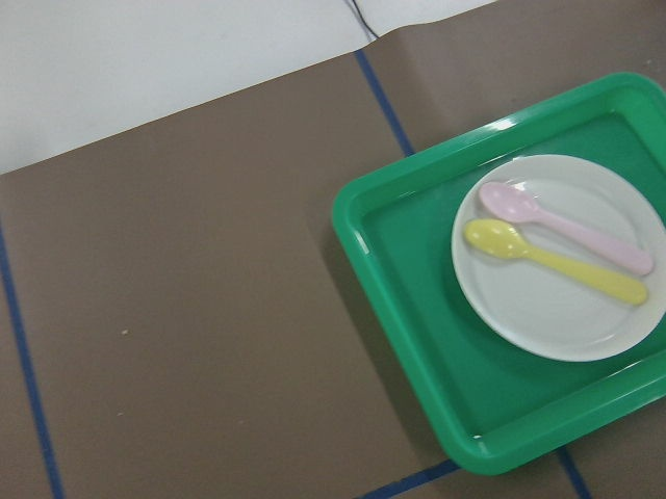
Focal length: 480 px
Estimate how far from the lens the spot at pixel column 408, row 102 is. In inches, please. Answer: Approx. 18.9 in.
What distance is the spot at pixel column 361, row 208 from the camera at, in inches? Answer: Approx. 17.2 in.
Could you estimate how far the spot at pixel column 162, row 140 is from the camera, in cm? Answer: Approx. 48.3 cm.
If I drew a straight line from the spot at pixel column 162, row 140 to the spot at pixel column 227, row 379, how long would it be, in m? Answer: Approx. 0.244 m.
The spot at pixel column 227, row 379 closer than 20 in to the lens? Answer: Yes.
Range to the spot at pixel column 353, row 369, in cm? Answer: Approx. 41.4 cm.
